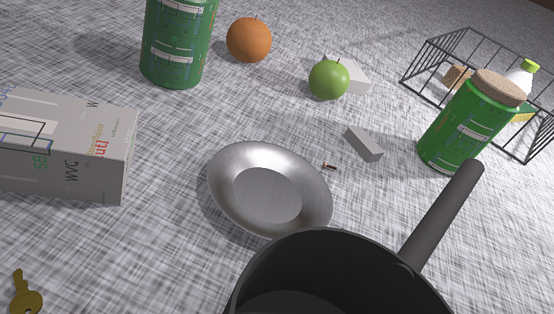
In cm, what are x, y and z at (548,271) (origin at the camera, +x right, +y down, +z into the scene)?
(36.1, 15.3, 49.6)

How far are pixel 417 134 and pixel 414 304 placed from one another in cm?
42.9

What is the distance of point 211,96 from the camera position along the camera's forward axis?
528 millimetres

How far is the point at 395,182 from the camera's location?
528 millimetres

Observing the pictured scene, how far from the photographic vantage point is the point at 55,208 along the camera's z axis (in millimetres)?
319

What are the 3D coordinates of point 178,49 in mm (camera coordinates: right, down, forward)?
(-127, -139, 461)

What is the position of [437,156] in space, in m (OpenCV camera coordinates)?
(0.249, -0.001, 0.571)

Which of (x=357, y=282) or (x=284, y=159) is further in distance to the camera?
(x=284, y=159)

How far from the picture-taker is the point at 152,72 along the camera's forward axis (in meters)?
0.486

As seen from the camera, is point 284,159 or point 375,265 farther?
point 284,159

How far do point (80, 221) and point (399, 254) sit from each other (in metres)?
0.275

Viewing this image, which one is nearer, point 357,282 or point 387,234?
point 357,282

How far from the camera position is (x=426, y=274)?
417 mm

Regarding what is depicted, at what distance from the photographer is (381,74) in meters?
0.813

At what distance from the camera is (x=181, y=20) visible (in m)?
0.436

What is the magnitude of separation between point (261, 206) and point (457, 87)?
0.710 m

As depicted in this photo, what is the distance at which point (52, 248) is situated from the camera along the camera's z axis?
294mm

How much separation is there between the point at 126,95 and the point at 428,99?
607 millimetres

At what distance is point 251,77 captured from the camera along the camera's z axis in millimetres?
609

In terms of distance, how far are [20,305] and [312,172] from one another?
1.028 ft

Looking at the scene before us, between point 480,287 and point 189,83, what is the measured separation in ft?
1.470
